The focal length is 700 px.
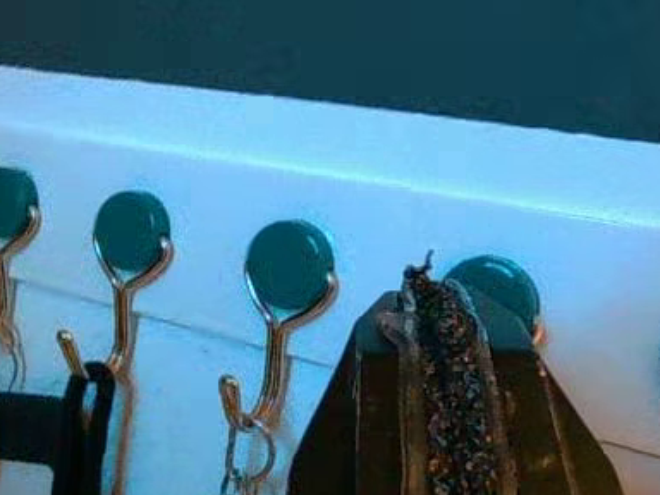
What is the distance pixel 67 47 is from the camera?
0.586 ft

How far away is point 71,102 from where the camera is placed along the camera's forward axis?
0.18 m

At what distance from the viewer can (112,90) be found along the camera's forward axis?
172mm

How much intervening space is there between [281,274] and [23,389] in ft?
0.28

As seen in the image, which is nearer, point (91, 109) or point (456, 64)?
point (456, 64)

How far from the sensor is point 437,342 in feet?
0.29

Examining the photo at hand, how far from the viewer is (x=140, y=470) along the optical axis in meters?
0.17

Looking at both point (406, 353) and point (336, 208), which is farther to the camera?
point (336, 208)

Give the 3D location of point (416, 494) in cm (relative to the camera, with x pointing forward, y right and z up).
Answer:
(7.1, 0.9, -2.5)

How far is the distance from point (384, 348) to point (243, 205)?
75 mm

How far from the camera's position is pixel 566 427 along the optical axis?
8.0 centimetres

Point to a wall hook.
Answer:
(488, 287)

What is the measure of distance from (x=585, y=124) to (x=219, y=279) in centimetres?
8.4

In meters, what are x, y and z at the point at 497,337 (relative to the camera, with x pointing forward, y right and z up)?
(0.091, 0.022, -0.012)

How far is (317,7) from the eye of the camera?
15.1 cm

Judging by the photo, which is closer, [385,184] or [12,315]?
[385,184]

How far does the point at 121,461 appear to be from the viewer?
170 millimetres

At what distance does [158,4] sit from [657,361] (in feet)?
0.45
